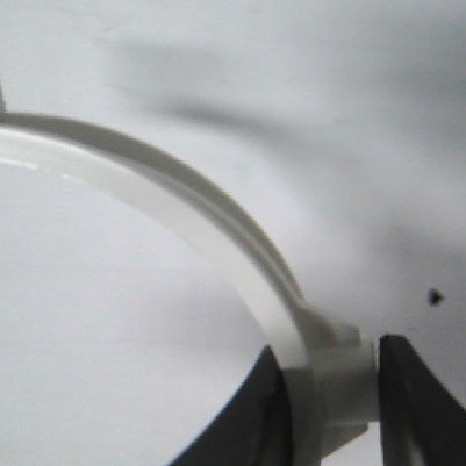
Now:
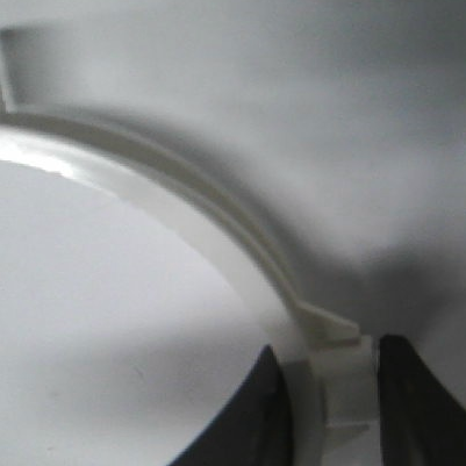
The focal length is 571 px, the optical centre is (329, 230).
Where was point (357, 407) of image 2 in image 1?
moved
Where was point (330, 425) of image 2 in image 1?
moved
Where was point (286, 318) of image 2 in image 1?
moved
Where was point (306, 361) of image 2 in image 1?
moved
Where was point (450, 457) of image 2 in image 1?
on the gripper
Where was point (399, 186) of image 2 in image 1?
out of view
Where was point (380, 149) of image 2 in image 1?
out of view
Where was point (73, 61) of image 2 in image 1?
out of view
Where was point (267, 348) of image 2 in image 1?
on the gripper
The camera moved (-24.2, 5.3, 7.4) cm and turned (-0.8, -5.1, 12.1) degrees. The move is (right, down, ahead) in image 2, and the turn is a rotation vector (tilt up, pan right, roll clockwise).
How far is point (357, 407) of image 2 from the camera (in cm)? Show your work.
Same point in image 1: it moved, so can't triangulate
Depth ≈ 11.5 cm
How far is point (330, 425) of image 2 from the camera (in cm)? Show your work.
Same point in image 1: it moved, so can't triangulate
Depth ≈ 11.5 cm
